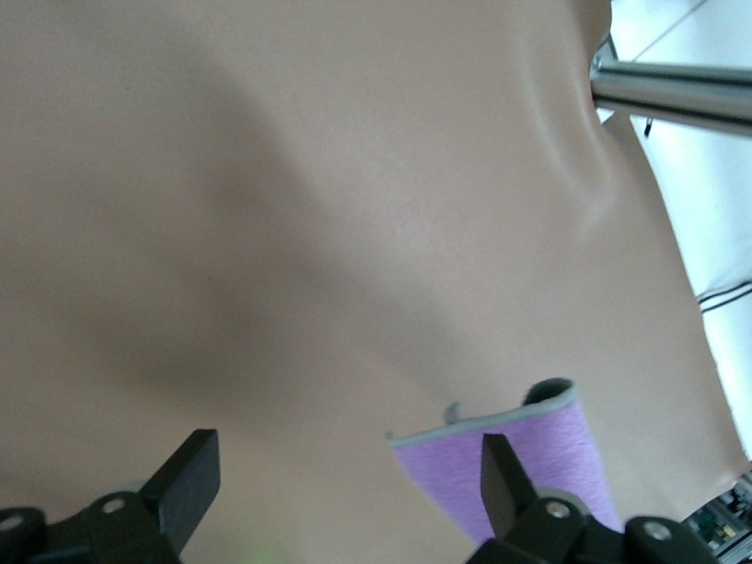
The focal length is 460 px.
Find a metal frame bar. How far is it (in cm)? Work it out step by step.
Pixel: (670, 88)
Endpoints: (669, 120), (675, 65)
Span in the image = sqrt((675 - 669)^2 + (120 - 65)^2) = 55 px
Physical span: about 5.3 cm
Distance = focal length * physical span / span in the image = 460 * 5.3 / 55 = 44.3 cm
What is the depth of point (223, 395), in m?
0.548
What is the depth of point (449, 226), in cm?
54.1
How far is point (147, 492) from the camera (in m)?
0.115
